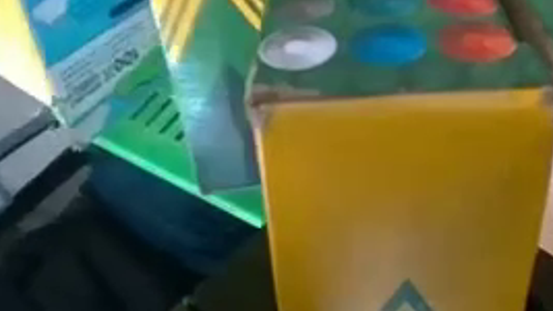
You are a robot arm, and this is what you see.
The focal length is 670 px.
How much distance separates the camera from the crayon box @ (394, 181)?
The camera is 62 millimetres from the crayon box @ (394, 181).

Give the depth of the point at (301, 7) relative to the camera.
Somewhere near 72 millimetres.

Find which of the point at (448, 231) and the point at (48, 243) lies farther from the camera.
the point at (48, 243)

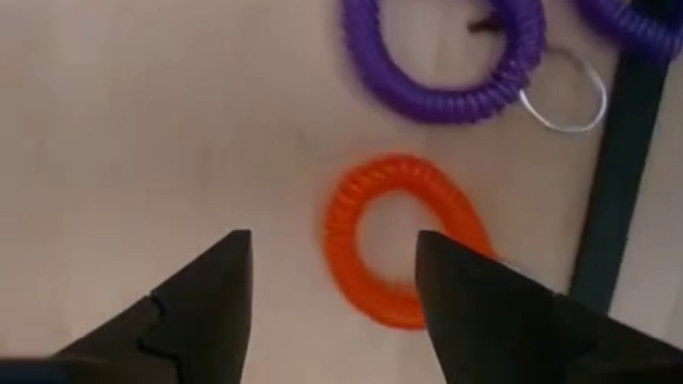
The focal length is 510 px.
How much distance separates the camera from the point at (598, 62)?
The camera is 158 millimetres from the point at (598, 62).

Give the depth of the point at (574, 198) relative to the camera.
Somewhere near 173 millimetres.

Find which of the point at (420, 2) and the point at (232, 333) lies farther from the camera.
the point at (420, 2)

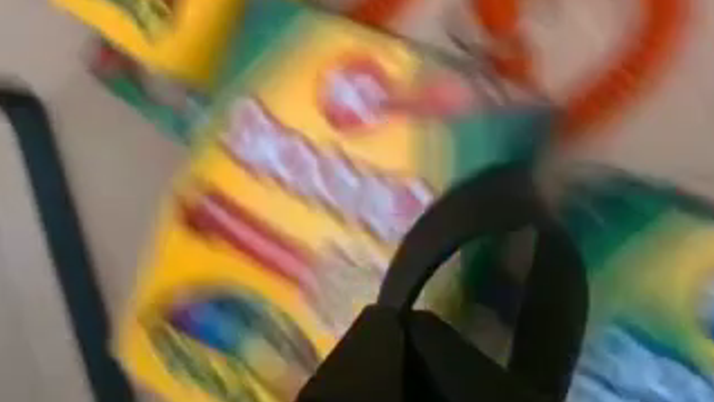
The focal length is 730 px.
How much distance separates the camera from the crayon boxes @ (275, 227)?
The camera is 162 millimetres from the crayon boxes @ (275, 227).

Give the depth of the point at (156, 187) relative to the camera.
Somewhere near 223 millimetres.

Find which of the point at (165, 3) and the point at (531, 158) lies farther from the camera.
the point at (165, 3)

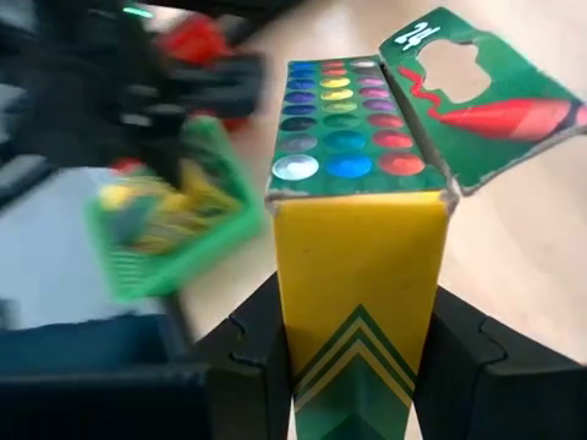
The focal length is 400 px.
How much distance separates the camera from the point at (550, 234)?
The camera is 297 millimetres from the point at (550, 234).

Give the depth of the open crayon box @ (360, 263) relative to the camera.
Somewhere near 64 millimetres.

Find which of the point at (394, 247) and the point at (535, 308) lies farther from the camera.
the point at (535, 308)

